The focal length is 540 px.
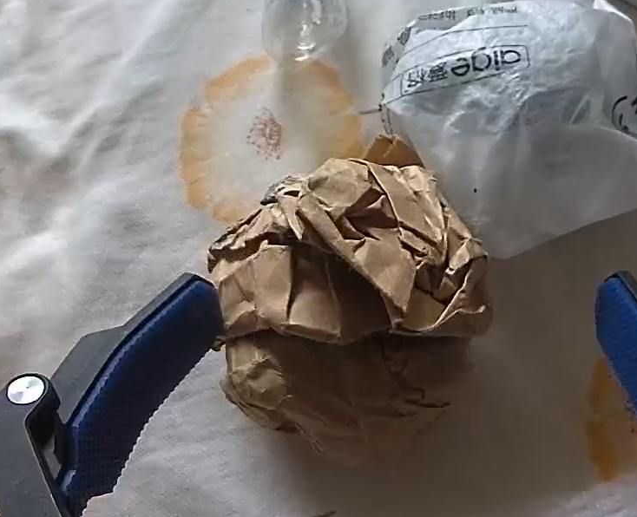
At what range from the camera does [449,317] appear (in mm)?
90

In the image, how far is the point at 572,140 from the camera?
4.37 inches

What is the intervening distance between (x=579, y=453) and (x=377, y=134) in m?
0.123

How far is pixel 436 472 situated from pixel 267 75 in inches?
5.84

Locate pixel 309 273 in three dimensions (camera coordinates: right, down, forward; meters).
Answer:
(-0.002, 0.003, 0.098)

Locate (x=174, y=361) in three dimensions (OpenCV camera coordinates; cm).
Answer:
(-2.9, 2.1, 10.2)

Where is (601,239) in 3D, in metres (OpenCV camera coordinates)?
(0.090, -0.003, 0.156)

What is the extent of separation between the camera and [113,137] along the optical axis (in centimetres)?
18.9

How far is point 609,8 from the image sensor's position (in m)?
0.120

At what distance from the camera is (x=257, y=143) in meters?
0.182

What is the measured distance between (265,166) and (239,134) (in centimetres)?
1.7

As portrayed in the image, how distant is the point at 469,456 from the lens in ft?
0.456

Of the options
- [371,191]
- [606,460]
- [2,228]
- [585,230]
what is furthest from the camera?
[2,228]

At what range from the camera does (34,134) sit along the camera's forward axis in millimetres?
194

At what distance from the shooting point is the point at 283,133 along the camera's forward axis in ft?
0.598

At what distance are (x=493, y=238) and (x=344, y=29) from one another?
116mm

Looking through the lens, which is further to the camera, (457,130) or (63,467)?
(457,130)

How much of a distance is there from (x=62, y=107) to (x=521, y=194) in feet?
0.590

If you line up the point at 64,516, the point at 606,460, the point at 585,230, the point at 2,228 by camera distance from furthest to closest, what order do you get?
the point at 2,228
the point at 585,230
the point at 606,460
the point at 64,516

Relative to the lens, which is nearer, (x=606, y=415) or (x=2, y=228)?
(x=606, y=415)

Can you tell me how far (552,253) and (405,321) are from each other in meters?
0.089

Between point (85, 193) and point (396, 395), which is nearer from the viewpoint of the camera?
point (396, 395)

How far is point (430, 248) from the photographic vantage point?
0.095 meters
